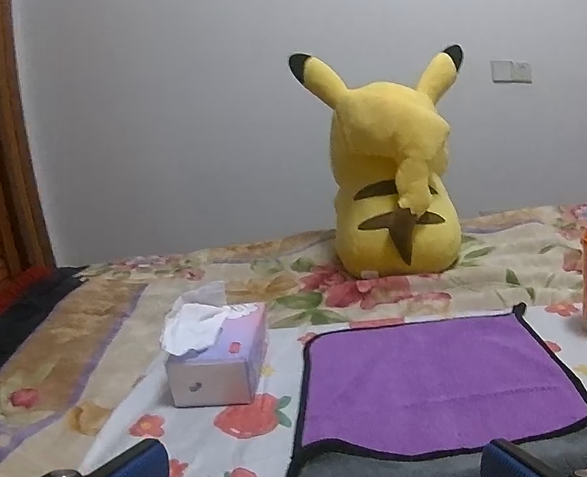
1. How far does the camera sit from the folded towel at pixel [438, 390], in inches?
18.4 inches, roughly.
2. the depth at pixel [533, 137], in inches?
Estimated at 71.0 inches.
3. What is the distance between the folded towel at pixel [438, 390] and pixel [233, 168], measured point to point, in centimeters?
Somewhere around 153.5 centimeters.
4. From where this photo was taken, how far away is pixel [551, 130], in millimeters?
I'd say 1784 millimeters.
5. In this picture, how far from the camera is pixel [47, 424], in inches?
Around 19.9 inches.
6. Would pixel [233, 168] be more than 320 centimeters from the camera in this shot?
Nope.
